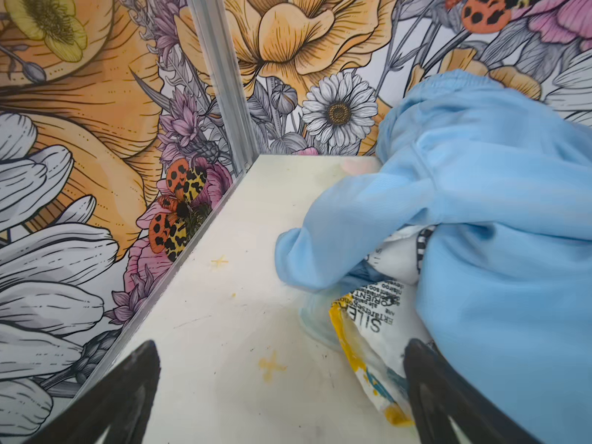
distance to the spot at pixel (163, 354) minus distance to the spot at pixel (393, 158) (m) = 0.049
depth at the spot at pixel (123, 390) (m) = 0.073
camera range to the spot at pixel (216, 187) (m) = 0.463
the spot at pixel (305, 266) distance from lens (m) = 0.242
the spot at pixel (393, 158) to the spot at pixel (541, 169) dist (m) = 0.078
